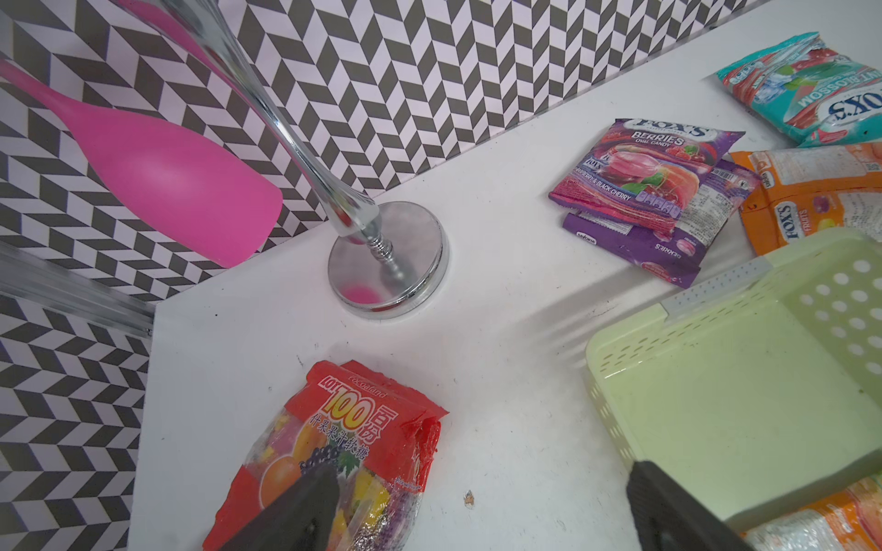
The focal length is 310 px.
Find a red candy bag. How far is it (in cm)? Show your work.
Position in the image: (343, 439)
Opposite edges: (254, 444), (414, 522)
Size in the image = √((414 - 254)² + (522 - 444)²) = 178 px
Actual size ≈ 16.5 cm
Distance from the camera = focal length · actual size / size in the image = 310 · 16.5 / 178 = 28.7 cm
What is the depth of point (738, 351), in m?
0.275
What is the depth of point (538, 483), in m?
0.269
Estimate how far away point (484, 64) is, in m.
0.395
